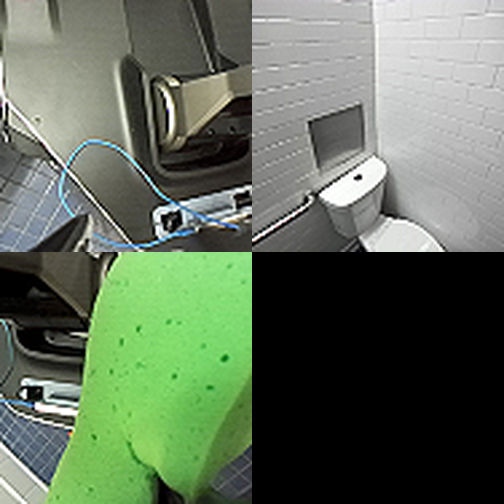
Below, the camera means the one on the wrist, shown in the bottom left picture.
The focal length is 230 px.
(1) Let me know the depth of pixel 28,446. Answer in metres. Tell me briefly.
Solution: Depth: 0.929 m.
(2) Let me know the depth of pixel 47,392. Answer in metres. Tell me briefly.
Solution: Depth: 0.463 m.
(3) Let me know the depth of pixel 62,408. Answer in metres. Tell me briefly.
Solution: Depth: 0.430 m.
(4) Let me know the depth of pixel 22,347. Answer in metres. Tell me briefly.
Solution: Depth: 0.432 m.
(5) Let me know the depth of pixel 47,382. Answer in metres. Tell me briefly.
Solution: Depth: 0.460 m.
